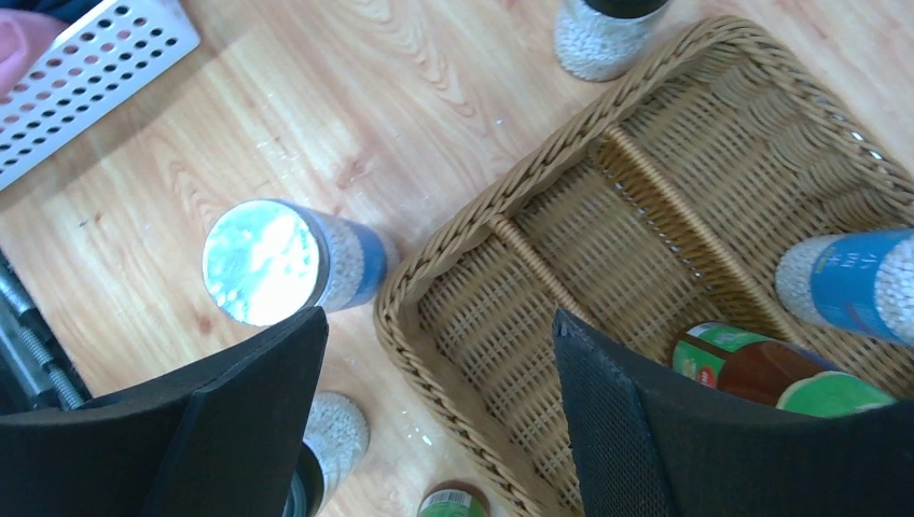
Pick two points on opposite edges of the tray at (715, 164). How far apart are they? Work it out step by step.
Actual span ≈ 29.1 cm
Opposite edges: (478, 466), (877, 147)
Apparent span = √((877 − 478)² + (466 − 147)²) = 511 px
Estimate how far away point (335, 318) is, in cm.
35.6
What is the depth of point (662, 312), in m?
0.322
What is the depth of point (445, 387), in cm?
28.9
